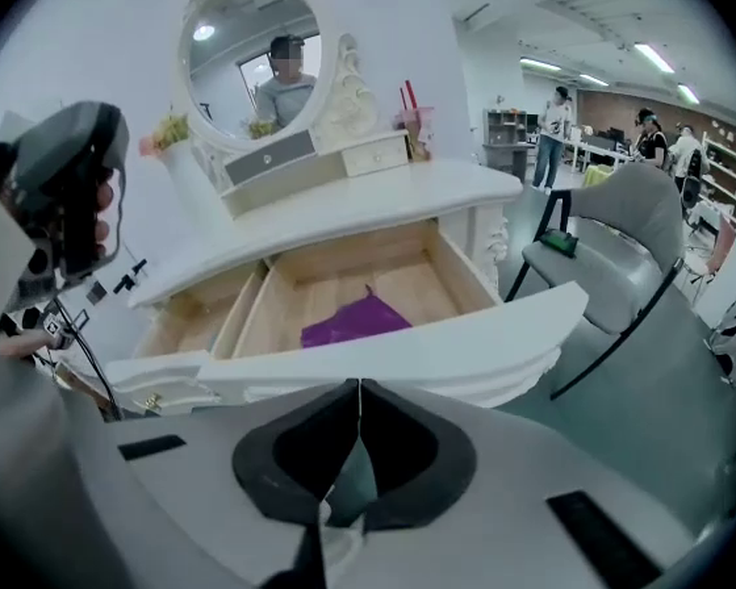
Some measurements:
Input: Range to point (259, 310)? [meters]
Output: 0.282m.
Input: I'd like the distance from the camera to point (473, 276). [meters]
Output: 0.229m.
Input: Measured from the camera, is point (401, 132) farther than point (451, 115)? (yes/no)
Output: No.
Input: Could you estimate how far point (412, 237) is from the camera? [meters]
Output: 0.388m.
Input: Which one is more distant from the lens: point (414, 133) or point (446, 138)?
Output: Point (446, 138).
